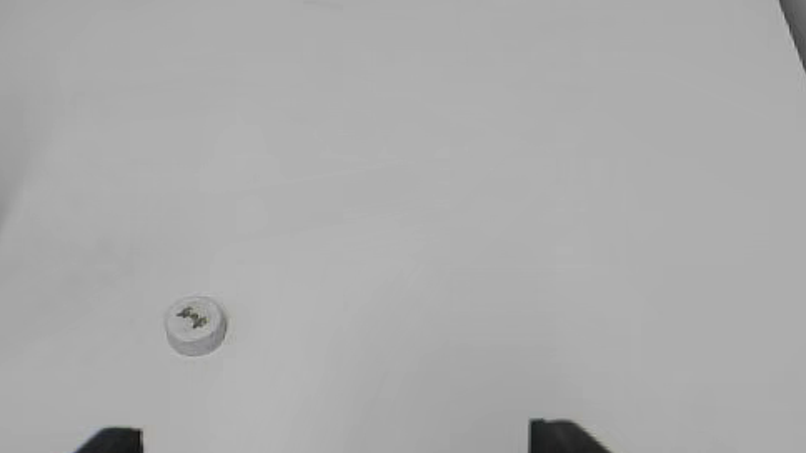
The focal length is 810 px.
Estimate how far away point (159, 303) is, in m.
0.438
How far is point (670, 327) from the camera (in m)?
0.434
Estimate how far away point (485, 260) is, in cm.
46.0
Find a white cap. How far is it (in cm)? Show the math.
Position in the image: (197, 323)
Endpoints: (165, 326), (225, 326)
Size in the image = 225 - 165 = 60 px
Actual size ~ 3.0 cm
Distance = focal length * actual size / size in the image = 810 * 3.0 / 60 = 40.5 cm
